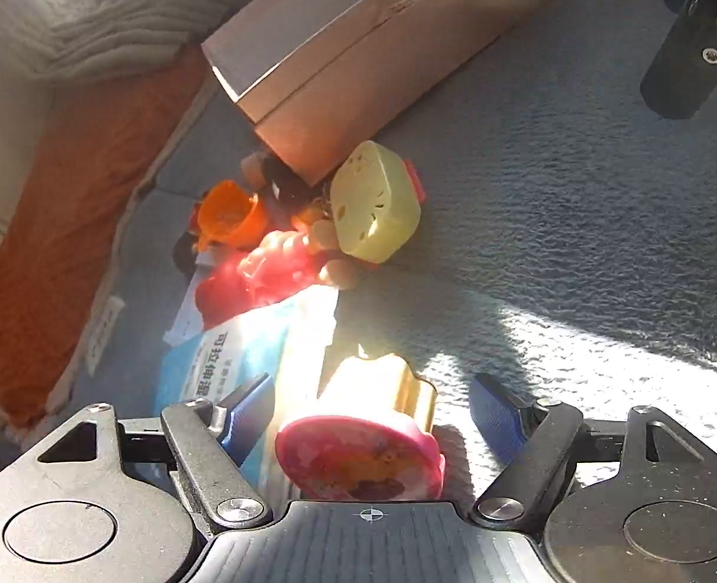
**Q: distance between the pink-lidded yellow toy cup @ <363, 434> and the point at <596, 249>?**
approx 0.104 m

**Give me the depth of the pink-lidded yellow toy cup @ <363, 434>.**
Approximately 0.105 m.

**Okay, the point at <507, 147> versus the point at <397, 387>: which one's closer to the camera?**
The point at <397, 387>, by the look of it.

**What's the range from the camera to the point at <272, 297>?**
It's roughly 0.198 m from the lens.

